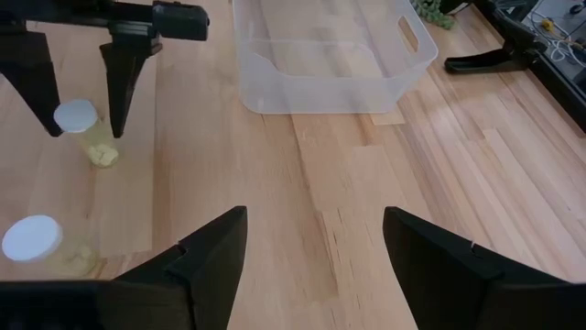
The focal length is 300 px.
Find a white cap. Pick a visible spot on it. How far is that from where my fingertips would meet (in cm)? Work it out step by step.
Where the fingertips would meet: pixel (320, 218), depth ≈ 10.9 cm
White cap: pixel (31, 241), depth ≈ 16.6 cm
Forward = object depth − fingertip depth = 16.6 − 10.9 = 5.7 cm
Right of the fingertips ≈ -15.7 cm
Down from the fingertips ≈ 2.3 cm
Total distance = √(forward² + right² + down²) = √(5.7² + (-15.7)² + 2.3²) = 16.9 cm
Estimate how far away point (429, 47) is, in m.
0.295
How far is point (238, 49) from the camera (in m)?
0.264
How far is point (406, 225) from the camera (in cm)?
8.9
